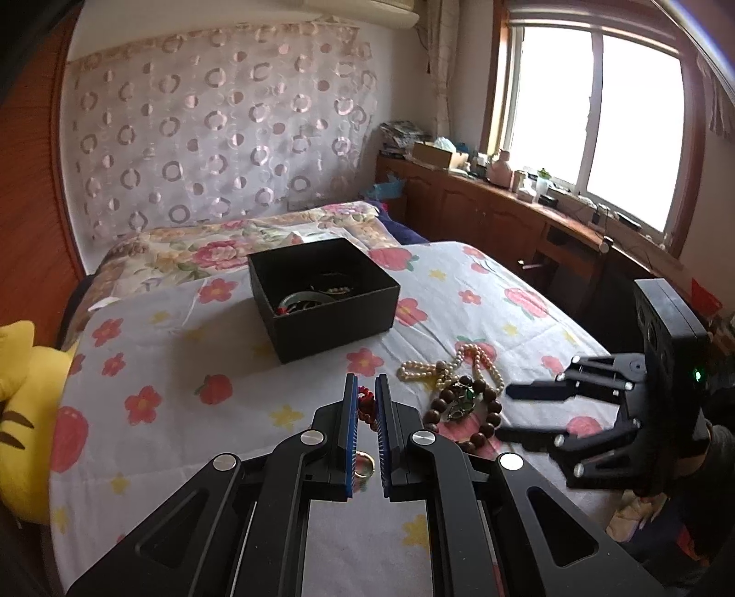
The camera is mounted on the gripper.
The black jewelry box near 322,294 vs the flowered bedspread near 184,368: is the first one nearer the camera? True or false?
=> false
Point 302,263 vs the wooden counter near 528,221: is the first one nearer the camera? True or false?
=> true
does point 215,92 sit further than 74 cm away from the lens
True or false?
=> true
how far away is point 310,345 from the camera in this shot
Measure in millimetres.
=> Depth: 260 mm.
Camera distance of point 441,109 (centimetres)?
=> It's 172.2 cm away.
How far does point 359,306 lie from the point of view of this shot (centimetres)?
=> About 26.3 cm from the camera.
